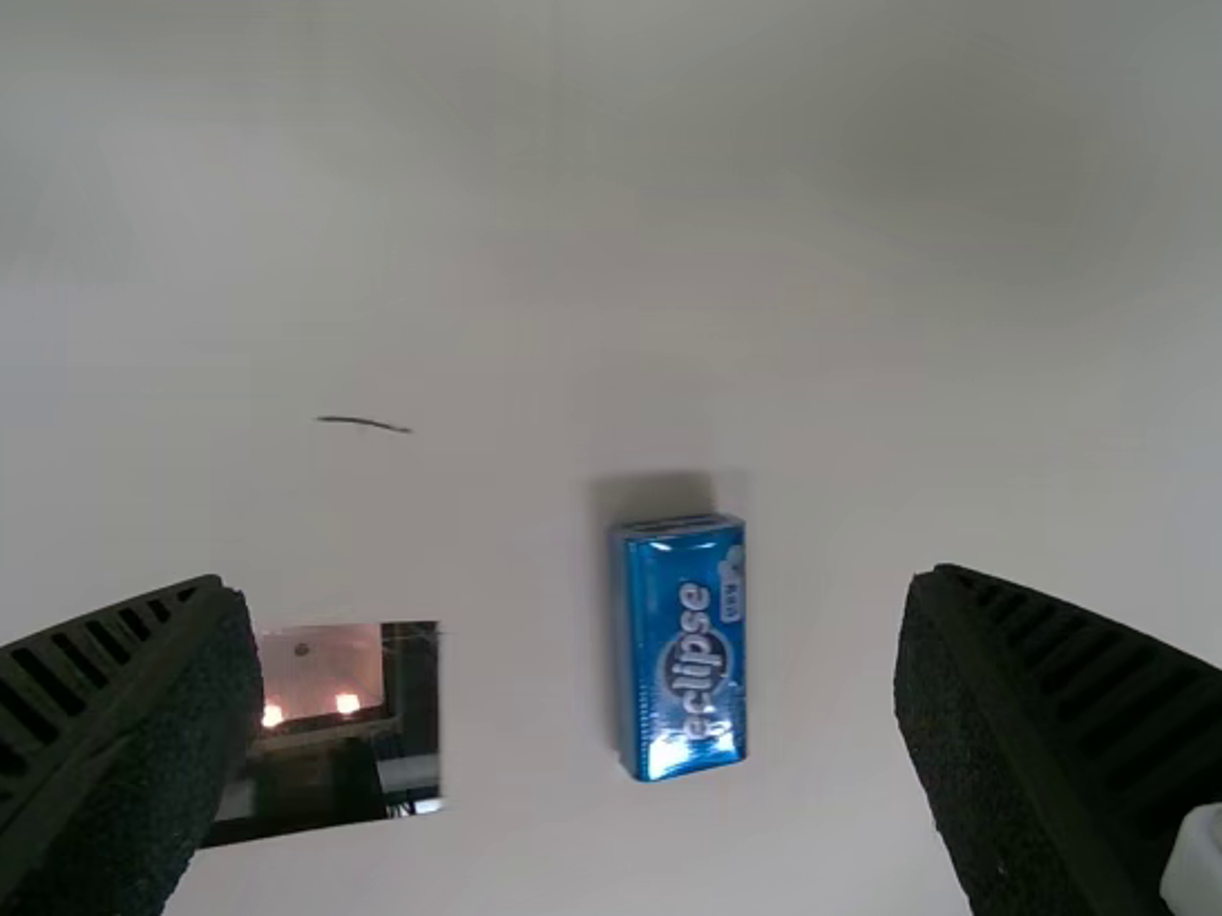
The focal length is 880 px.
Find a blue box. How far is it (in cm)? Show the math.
Location: (675, 566)
Edges: (677, 518), (688, 770)
Span in pixels = √((688 − 677)² + (770 − 518)²) = 252 px
Actual span ≈ 7.7 cm
Distance = focal length × actual span / span in pixels = 880 × 7.7 / 252 = 26.9 cm
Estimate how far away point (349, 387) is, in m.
0.227
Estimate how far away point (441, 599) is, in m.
0.246
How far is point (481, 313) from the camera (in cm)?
23.7
